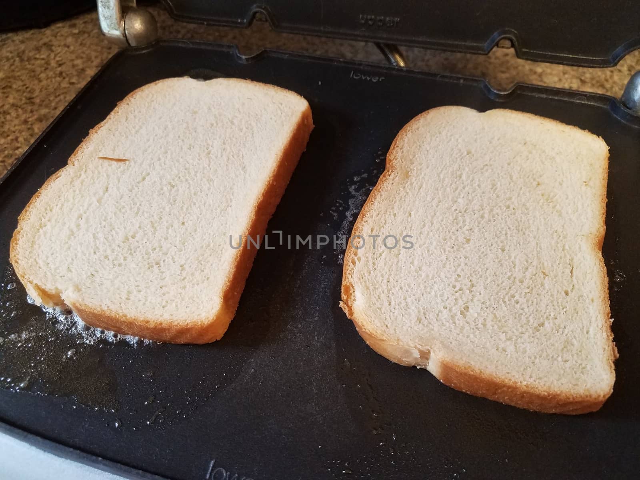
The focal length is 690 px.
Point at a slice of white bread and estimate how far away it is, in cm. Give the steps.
Position in the image: (489, 260)
Edges: (443, 109), (541, 411)
Apparent size = sqrt((541 - 443)^2 + (411 - 109)^2) = 318 px
Physical size ≈ 11.5 cm
Distance = focal length * physical size / apparent size = 690 * 11.5 / 318 = 25.0 cm
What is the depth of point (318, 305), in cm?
25.4
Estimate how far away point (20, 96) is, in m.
0.335
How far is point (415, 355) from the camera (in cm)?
23.7
